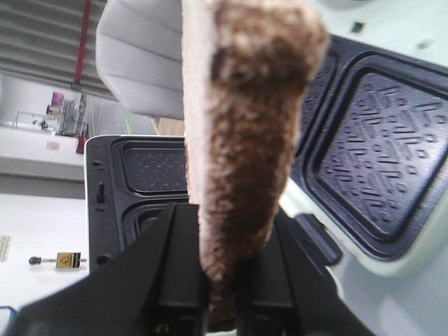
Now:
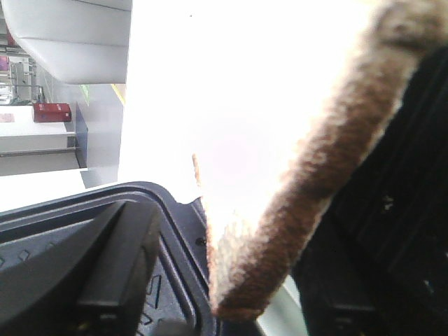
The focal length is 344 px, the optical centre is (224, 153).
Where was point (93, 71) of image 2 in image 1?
[154, 106]
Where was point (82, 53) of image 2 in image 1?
[148, 92]
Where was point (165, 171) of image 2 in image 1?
hidden
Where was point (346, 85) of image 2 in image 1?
moved
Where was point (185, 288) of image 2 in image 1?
hidden
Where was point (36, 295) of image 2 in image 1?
on the gripper
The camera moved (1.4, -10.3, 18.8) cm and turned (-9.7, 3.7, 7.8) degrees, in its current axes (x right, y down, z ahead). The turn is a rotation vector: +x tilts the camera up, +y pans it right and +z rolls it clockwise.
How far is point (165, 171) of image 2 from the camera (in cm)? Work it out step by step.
In image 1: hidden, so can't triangulate
Estimated depth ≈ 42.7 cm
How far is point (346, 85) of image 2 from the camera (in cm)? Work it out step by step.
In image 1: it moved, so can't triangulate
Estimated depth ≈ 6.2 cm
